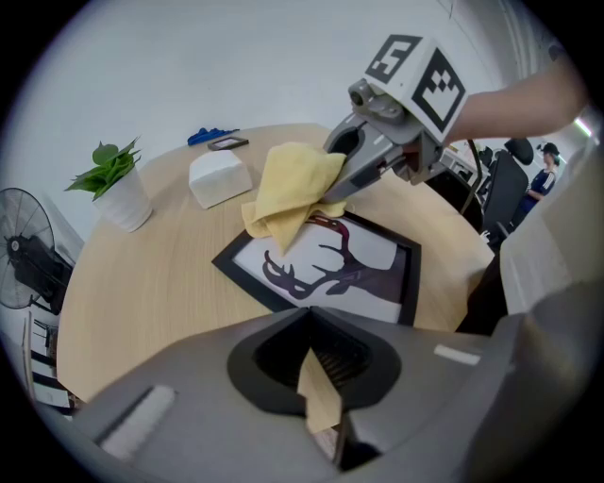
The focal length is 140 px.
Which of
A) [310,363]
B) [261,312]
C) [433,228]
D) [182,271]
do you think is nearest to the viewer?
[310,363]

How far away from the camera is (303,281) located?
0.131 m

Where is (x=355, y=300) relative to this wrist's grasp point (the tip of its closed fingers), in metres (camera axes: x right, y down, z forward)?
(0.039, 0.001, 0.010)

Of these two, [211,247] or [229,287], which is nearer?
[229,287]

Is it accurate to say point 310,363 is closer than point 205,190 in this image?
Yes

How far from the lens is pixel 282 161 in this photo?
125 millimetres

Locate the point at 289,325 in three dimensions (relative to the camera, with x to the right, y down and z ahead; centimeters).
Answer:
(-0.9, 5.2, 8.0)

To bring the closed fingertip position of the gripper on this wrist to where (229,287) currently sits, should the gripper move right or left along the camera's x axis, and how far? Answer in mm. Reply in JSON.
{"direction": "left", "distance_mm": 82}

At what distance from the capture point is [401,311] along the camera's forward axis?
11.0cm

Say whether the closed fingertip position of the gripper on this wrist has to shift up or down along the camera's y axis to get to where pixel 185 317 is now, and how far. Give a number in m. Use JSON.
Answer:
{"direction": "down", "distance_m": 0.022}

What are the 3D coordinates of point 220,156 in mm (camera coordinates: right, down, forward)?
(-146, -150, 207)

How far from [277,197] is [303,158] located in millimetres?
44

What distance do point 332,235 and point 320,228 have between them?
0.68 inches

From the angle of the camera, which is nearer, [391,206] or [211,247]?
[211,247]

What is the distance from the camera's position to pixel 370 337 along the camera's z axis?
0.061m

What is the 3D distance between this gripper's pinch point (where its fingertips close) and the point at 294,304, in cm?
1.7

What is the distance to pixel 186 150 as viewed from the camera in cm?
46.8

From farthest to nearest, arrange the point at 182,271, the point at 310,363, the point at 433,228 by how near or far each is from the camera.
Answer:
the point at 433,228 > the point at 182,271 > the point at 310,363

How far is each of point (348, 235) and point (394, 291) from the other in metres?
0.081

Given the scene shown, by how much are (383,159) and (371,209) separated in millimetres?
106

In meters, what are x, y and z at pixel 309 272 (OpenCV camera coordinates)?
(0.005, 0.030, 0.137)

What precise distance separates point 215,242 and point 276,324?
137mm

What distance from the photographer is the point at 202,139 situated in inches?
20.27

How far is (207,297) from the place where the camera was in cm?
12.2

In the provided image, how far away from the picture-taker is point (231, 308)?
0.118m

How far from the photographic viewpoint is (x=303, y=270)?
0.453 feet

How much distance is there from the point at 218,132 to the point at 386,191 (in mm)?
793
